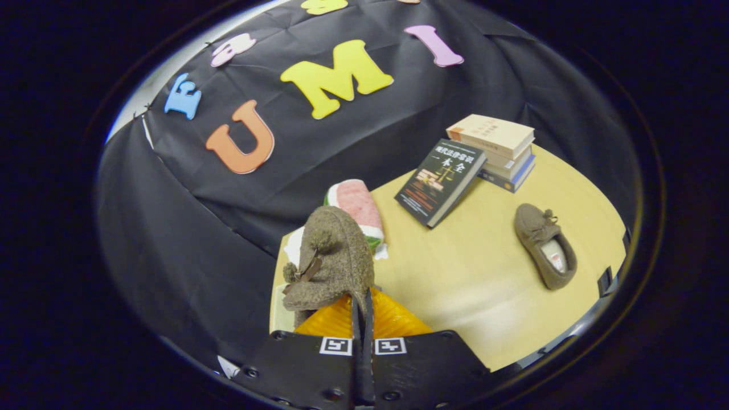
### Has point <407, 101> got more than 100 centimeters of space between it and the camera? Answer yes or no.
No.

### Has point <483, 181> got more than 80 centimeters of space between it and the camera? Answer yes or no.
No.

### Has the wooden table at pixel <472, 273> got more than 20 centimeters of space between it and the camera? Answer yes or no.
Yes.

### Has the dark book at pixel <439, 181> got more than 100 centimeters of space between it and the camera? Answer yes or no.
No.

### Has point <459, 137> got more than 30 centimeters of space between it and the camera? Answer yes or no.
Yes.

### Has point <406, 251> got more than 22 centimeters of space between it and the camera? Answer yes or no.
Yes.

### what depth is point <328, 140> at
Around 65.8 centimeters.

